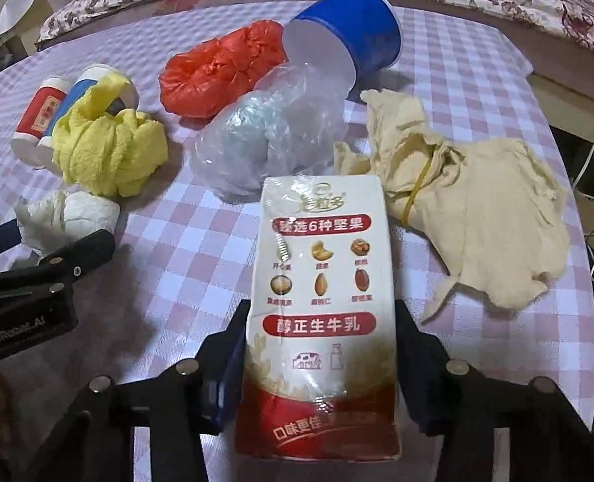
### Which of the surface at (357, 303) and the surface at (162, 17) is at the greater distance from the camera? Return JSON.
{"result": "surface at (162, 17)"}

### Which of the surface at (256, 135) and the surface at (447, 2) is at the greater distance from the camera? Return JSON.
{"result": "surface at (447, 2)"}

### Which of the surface at (360, 50) and the surface at (431, 441) is at the greater distance from the camera? Return JSON.
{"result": "surface at (360, 50)"}

### What depth does the camera see the surface at (129, 356) at in metres? Return JSON.
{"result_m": 0.132}

